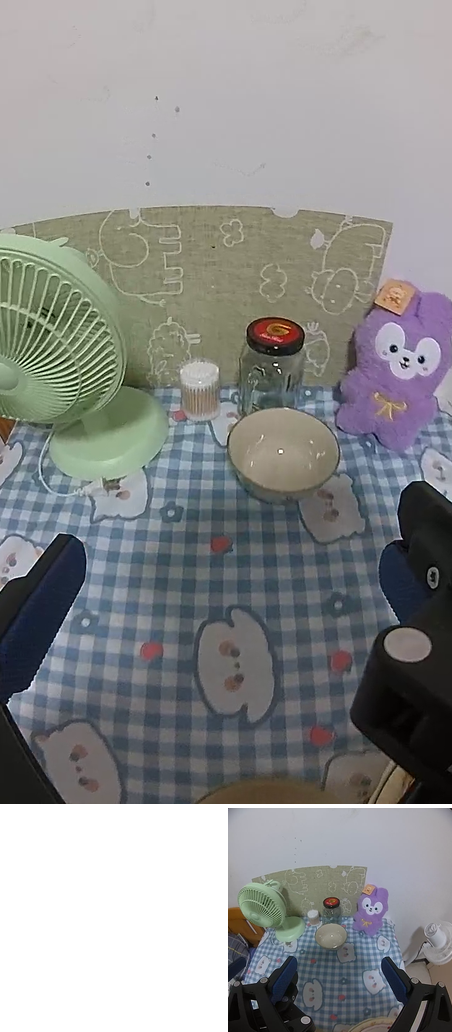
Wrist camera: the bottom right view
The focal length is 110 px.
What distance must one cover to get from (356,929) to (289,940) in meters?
0.324

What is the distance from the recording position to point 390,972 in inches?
3.37

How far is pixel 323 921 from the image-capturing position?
494mm

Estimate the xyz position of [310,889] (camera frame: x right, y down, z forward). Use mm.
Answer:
(-141, -148, 488)

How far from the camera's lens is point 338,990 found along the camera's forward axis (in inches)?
12.65

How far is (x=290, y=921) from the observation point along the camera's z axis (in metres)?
0.541

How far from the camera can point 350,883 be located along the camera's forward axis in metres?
0.464

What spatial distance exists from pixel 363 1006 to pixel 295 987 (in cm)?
31.4

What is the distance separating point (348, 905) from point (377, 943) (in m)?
0.235

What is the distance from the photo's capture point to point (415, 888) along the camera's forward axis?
0.442m

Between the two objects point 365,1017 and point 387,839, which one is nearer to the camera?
point 365,1017

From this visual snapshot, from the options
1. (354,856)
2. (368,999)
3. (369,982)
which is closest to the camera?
(368,999)

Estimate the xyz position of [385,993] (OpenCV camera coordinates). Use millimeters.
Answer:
(168, 260, 301)

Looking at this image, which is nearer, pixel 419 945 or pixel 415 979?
pixel 415 979

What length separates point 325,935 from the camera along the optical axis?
455mm

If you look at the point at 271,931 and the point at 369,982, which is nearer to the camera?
the point at 369,982

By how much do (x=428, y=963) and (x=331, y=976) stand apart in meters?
1.358

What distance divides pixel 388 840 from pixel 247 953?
1.231 meters

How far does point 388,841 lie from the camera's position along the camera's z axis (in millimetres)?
315

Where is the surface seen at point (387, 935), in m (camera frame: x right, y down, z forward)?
(0.234, 0.076, 0.491)

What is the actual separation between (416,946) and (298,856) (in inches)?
42.75

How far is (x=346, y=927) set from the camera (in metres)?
0.539

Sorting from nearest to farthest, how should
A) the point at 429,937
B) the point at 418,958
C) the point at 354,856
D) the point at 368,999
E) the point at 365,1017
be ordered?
the point at 365,1017 < the point at 368,999 < the point at 354,856 < the point at 429,937 < the point at 418,958
